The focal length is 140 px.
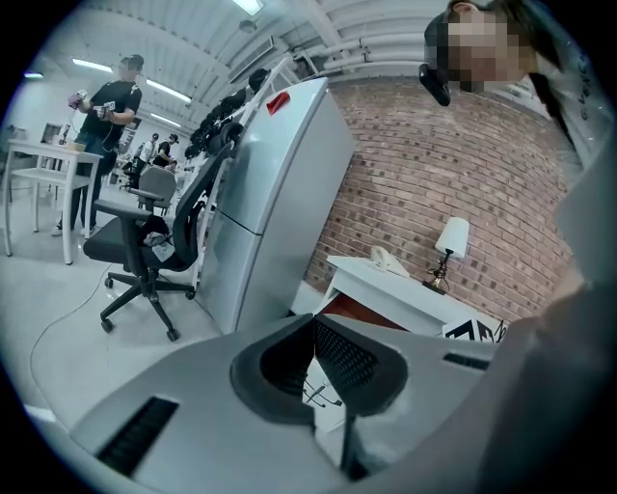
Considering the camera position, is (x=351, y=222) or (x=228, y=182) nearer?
(x=228, y=182)

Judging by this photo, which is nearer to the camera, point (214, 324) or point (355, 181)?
point (214, 324)

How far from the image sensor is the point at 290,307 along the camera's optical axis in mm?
1124

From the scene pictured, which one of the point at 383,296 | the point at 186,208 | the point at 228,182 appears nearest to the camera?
the point at 383,296

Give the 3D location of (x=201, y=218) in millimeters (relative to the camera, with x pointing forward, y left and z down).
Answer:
(824, 713, -171)

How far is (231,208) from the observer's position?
703 millimetres

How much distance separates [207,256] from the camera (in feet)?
2.780

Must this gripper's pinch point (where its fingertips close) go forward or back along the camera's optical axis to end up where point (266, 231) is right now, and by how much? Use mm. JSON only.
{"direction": "forward", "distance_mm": 519}

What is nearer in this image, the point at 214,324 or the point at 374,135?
the point at 214,324

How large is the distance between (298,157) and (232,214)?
1.404 feet

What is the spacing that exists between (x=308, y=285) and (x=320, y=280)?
0.111 metres

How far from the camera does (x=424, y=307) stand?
0.262m

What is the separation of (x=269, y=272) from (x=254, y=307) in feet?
0.757

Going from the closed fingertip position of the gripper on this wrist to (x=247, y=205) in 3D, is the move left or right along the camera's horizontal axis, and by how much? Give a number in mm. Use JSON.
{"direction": "left", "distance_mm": 296}

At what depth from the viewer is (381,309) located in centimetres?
35.3

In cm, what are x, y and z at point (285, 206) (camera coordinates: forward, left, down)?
(66.0, 11.3, -17.5)

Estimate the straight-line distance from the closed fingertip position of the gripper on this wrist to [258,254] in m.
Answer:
0.588

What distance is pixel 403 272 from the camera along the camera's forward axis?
0.618 metres

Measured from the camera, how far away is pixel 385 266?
0.593 meters

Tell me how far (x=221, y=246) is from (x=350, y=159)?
102.5cm

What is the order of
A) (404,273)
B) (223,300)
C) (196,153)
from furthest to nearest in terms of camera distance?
1. (196,153)
2. (223,300)
3. (404,273)

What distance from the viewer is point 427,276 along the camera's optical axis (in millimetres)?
691

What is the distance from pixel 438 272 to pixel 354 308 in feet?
1.630

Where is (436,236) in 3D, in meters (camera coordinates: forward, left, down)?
(0.685, -0.726, -0.044)

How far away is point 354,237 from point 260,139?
0.814m

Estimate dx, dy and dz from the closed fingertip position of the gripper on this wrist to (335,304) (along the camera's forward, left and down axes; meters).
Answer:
(0.391, -0.085, 0.164)

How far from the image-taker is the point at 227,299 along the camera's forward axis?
0.681m
